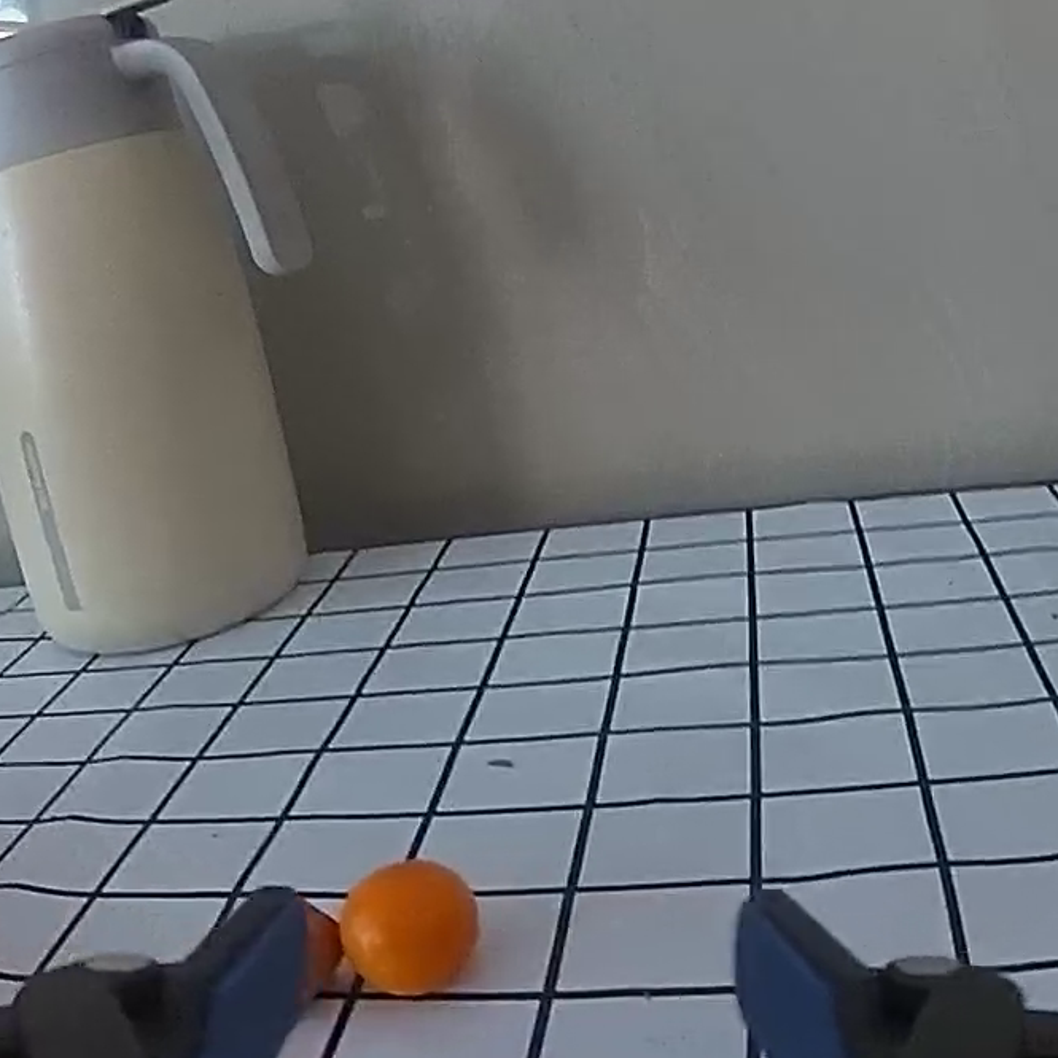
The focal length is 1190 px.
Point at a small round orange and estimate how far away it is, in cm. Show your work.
Pixel: (406, 920)
Endpoints: (341, 927), (478, 927)
Apparent span = 478 - 341 = 137 px
Physical span: about 3.1 cm
Distance = focal length * physical span / apparent span = 1190 * 3.1 / 137 = 26.9 cm
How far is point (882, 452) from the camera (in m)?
0.553
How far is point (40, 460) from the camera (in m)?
0.469
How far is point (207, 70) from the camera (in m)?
0.423
